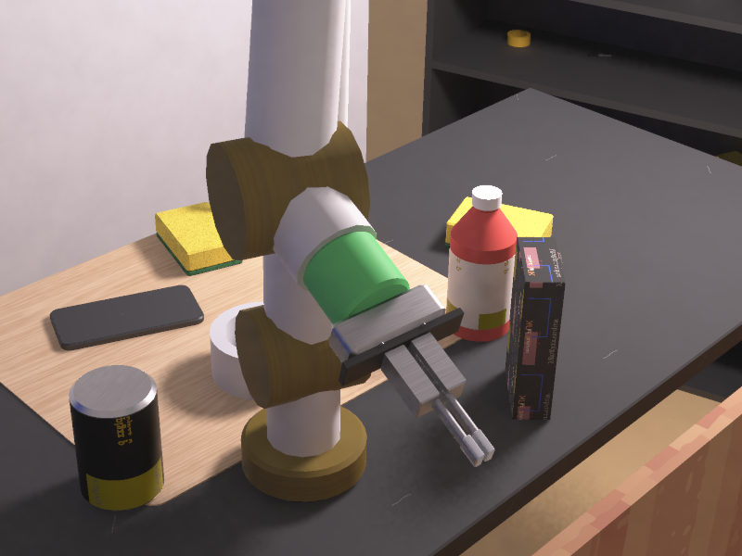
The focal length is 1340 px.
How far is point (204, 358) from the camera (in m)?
1.370
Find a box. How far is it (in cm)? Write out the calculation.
Position in the image: (534, 327)
Edges: (527, 419), (542, 237)
Size in pixels = sqrt((542 - 527)^2 + (419 - 237)^2) = 183 px
True size ≈ 17.6 cm
Distance = focal length * true size / size in pixels = 1340 * 17.6 / 183 = 128.9 cm
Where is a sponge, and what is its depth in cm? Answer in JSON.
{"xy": [193, 239], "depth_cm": 151.2}
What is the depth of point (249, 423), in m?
1.223
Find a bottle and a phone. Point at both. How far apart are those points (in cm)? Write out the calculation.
Bottle: at (482, 267), depth ≈ 135.5 cm
Phone: at (125, 317), depth ≈ 141.6 cm
Gap in the image plane ≈ 37.6 cm
Depth gap = 141.6 - 135.5 = 6.1 cm
Distance = sqrt(gap in the image plane^2 + depth gap^2) = sqrt(37.6^2 + 6.1^2) = 38.1 cm
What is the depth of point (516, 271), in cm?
128.1
